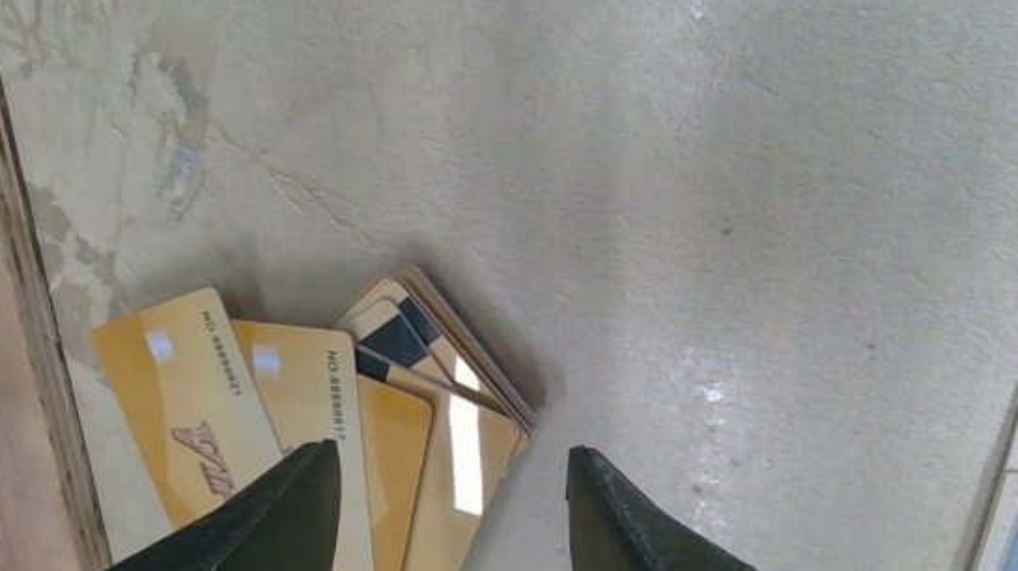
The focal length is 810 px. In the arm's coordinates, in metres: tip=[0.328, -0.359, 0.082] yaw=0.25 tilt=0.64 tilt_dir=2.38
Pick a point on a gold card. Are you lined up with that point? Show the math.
Gold card: pixel (395, 413)
Going straight down, the gripper lands at: (553, 347)
Error right in the image ≈ -0.034 m
Error up in the image ≈ -0.015 m
Image right, in the arm's axes = (cos(yaw), sin(yaw)) = (cos(0.25), sin(0.25)) = (0.969, 0.247)
Image up, in the arm's axes = (-sin(yaw), cos(yaw)) = (-0.247, 0.969)
Move = error right * image right + error up * image up = -0.034 * (0.969, 0.247) + (-0.015) * (-0.247, 0.969) = (-0.029, -0.023) m
New position = tip + move = (0.328, -0.359) + (-0.029, -0.023) = (0.299, -0.382) m
Distance to move = sqrt((-0.029)^2 + (-0.023)^2) = 0.037 m
Lined up (within 0.02 m)? 0.037 >= 0.02, so no
